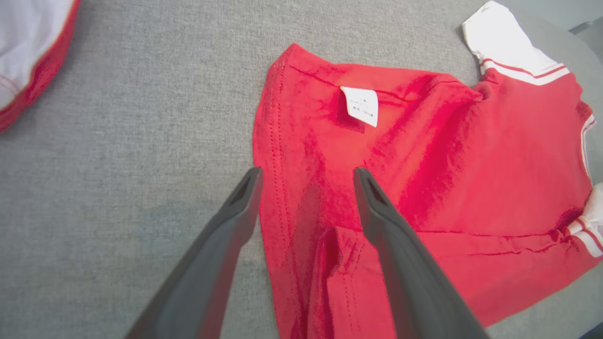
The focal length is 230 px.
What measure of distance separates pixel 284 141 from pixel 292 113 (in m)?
0.021

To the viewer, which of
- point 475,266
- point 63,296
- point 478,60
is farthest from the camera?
point 478,60

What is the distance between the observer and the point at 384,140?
0.176m

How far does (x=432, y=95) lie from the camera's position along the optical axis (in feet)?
0.605

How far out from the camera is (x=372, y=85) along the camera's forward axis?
0.175 meters

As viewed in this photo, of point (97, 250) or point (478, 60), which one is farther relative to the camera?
point (478, 60)

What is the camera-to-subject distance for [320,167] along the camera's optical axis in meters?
0.153

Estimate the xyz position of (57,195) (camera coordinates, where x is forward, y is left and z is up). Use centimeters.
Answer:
(11.0, 12.4, -1.7)

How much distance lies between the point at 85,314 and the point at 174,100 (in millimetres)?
120

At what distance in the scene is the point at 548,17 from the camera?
0.362 m

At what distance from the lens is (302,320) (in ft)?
0.432

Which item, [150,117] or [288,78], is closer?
[150,117]

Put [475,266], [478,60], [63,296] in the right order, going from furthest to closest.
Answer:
1. [478,60]
2. [475,266]
3. [63,296]

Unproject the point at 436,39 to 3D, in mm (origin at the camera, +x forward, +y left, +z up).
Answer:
(219, -131, 119)

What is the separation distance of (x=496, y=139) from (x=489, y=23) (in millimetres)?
158

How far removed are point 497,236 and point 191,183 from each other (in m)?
0.255

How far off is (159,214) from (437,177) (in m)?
0.193

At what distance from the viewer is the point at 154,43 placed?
0.137 meters

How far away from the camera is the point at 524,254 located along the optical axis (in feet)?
0.662

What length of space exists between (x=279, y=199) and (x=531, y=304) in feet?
0.883

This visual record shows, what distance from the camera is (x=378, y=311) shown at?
0.144 metres

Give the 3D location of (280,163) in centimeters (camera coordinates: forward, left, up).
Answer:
(14.3, 1.3, -0.1)
